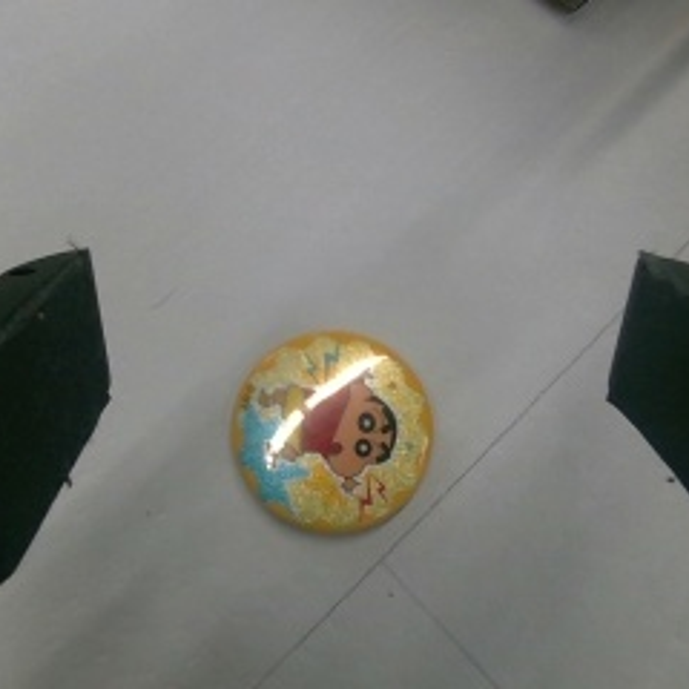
- Can I get the width of the round badge? [millimetres] Answer in a sentence.
- For the round badge, the width is 43 millimetres.
